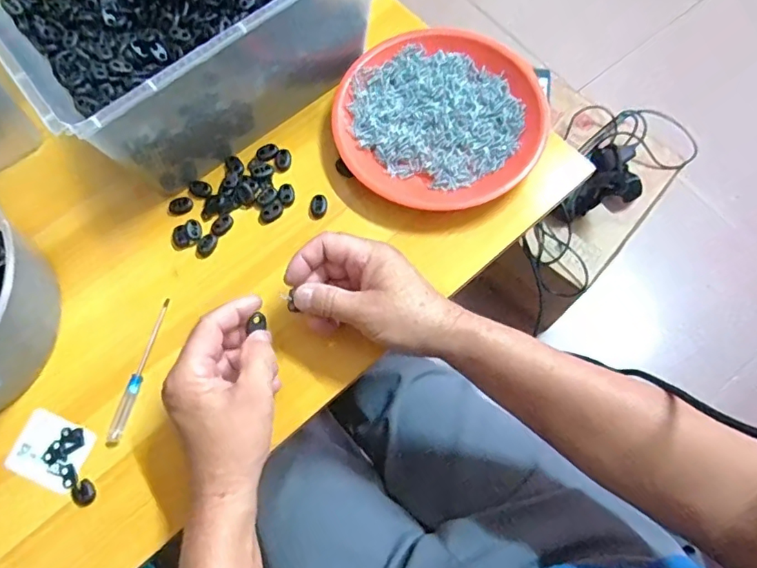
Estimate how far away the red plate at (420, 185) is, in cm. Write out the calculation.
Opposite edges: (331, 119), (550, 119)
Actual size ~ 20.7 cm
Size in pixels = 550 - 331 = 219 px
Focal length ~ 520 px
Distance from the camera = focal length * actual size / size in pixels = 520 * 20.7 / 219 = 49.2 cm
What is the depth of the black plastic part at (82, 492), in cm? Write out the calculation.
Opposite edges: (84, 478), (84, 507)
Actual size ~ 2.2 cm
Size in pixels = 507 - 478 = 29 px
Distance from the camera = focal length * actual size / size in pixels = 520 * 2.2 / 29 = 39.4 cm
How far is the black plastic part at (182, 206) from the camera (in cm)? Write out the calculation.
Opposite edges: (168, 205), (193, 205)
Actual size ~ 2.4 cm
Size in pixels = 193 - 168 = 25 px
Distance from the camera = focal length * actual size / size in pixels = 520 * 2.4 / 25 = 49.9 cm
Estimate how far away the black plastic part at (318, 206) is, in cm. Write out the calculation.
Opposite edges: (318, 194), (318, 219)
Actual size ~ 2.3 cm
Size in pixels = 219 - 194 = 25 px
Distance from the camera = focal length * actual size / size in pixels = 520 * 2.3 / 25 = 47.8 cm
